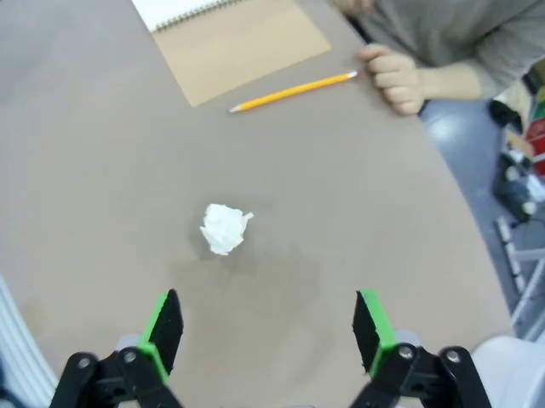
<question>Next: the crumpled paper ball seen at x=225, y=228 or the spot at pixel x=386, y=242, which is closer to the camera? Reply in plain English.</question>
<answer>The nearer to the camera, of the crumpled paper ball seen at x=225, y=228 and the spot at pixel x=386, y=242, is the crumpled paper ball seen at x=225, y=228.</answer>
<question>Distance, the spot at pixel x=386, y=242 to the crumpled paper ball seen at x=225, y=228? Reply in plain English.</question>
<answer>The straight-line distance between the spot at pixel x=386, y=242 and the crumpled paper ball seen at x=225, y=228 is 194 millimetres.</answer>
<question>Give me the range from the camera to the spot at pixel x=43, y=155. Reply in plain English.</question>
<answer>The distance from the camera to the spot at pixel x=43, y=155 comes out to 312 millimetres.</answer>
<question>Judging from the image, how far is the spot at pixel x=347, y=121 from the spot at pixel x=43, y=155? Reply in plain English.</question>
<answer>As the crow flies, the spot at pixel x=347, y=121 to the spot at pixel x=43, y=155 is 392 millimetres.</answer>
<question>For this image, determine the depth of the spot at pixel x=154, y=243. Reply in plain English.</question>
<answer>The spot at pixel x=154, y=243 is at a depth of 323 millimetres.</answer>
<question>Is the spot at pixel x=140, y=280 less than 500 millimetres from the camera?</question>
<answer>Yep</answer>
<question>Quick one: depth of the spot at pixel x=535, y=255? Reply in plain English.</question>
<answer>From where the picture was taken, the spot at pixel x=535, y=255 is about 1210 millimetres away.</answer>
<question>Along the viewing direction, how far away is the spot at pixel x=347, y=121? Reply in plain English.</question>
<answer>The spot at pixel x=347, y=121 appears at a camera distance of 372 millimetres.</answer>
